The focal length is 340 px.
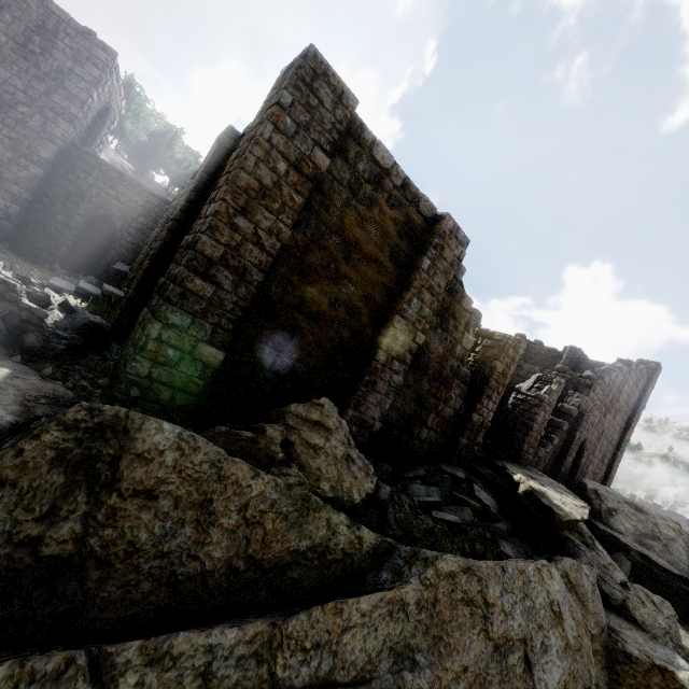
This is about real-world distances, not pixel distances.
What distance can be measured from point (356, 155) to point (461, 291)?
5.12 metres

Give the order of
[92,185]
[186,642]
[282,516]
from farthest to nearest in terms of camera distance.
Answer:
[92,185] → [282,516] → [186,642]

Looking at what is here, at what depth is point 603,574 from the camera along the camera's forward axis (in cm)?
1046

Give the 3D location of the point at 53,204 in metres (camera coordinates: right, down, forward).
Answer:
(-14.52, -7.00, 17.17)

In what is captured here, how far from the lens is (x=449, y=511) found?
898 cm

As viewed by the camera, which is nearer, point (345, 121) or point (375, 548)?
point (375, 548)

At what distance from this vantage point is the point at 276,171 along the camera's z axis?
632 cm

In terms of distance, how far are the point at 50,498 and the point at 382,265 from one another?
7.25 m

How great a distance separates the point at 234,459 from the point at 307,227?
4753 millimetres

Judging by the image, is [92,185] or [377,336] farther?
[92,185]

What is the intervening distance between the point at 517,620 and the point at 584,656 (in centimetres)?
217

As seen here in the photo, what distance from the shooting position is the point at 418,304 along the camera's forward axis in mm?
9070

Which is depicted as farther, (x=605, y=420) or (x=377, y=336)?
(x=605, y=420)

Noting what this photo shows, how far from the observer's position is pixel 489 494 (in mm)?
10641

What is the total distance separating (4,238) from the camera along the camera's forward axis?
16.1 metres

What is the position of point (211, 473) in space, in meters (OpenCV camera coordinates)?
(-1.79, 1.73, 4.64)

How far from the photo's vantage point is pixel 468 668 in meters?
5.03

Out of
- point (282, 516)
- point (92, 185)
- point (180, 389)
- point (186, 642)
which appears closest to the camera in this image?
point (186, 642)

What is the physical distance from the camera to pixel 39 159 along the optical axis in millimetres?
15812

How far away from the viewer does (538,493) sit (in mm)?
10312

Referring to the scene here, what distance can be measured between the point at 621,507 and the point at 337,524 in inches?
736

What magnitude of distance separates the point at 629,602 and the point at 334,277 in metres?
12.2

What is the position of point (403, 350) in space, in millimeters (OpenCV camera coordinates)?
(1555, 157, 9133)
